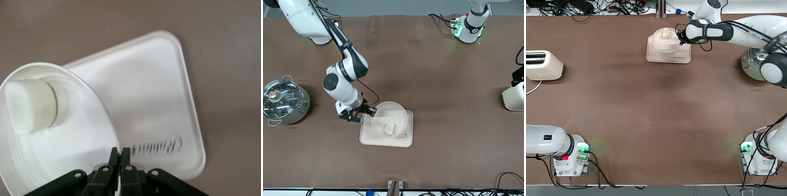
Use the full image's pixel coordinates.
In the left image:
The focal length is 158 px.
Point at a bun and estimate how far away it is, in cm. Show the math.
Position in the image: (29, 105)
Opposite edges: (26, 79), (37, 130)
Apparent size = √((37 - 26)² + (130 - 79)²) = 52 px
Actual size ≈ 5.7 cm
Depth = focal length × actual size / apparent size = 158 × 5.7 / 52 = 17.3 cm
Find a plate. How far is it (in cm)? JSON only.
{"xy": [81, 134], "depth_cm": 16.9}
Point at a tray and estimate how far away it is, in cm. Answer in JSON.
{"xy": [155, 101], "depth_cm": 24.7}
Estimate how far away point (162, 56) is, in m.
0.235
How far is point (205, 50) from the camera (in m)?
0.218
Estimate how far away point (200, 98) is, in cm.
22.7
